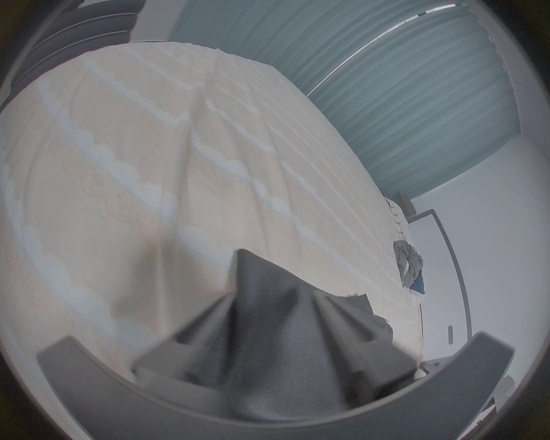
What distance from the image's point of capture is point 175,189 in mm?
89

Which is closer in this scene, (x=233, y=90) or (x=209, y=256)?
(x=209, y=256)

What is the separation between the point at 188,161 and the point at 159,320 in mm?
110

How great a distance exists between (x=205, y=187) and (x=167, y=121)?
0.254 feet

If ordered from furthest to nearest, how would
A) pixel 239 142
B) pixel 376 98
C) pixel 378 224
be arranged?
pixel 376 98
pixel 378 224
pixel 239 142

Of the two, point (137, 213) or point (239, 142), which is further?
point (239, 142)

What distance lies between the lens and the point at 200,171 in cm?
10.8

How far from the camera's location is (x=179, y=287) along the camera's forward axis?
7.0 cm

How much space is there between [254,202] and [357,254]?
229 mm

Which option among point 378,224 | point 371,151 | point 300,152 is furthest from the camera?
point 371,151

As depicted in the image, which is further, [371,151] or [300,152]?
[371,151]

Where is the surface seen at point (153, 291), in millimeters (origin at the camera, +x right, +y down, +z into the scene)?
(-63, 37, 60)

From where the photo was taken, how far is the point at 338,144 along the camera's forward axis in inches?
24.91

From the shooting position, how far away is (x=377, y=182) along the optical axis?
4.876 ft

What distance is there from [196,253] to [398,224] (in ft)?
4.87

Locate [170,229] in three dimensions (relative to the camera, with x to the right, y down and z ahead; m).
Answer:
(-0.062, 0.006, 0.079)

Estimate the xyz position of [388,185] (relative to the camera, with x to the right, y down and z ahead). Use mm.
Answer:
(1362, -414, 1475)

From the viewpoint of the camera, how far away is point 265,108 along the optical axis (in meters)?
0.26

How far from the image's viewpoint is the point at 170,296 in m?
0.07

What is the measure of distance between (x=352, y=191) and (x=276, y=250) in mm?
378

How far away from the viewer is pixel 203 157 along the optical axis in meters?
0.12

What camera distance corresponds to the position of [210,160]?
0.12m

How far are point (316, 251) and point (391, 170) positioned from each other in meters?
1.78
